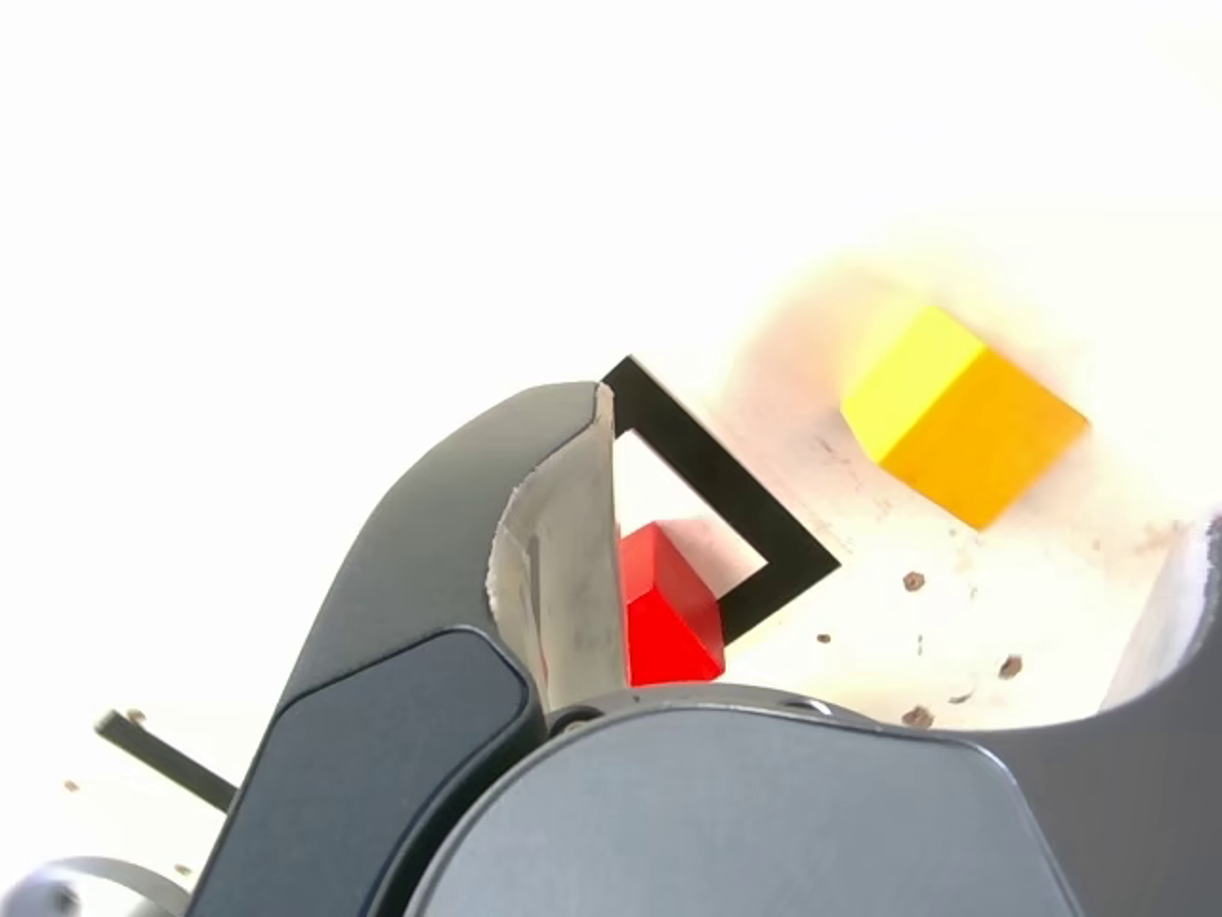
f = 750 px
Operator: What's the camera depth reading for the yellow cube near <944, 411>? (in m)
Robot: 0.190 m or so.
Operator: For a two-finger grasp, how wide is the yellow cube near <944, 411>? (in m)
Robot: I'd put it at 0.054 m.
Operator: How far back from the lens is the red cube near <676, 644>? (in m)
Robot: About 0.230 m from the camera.
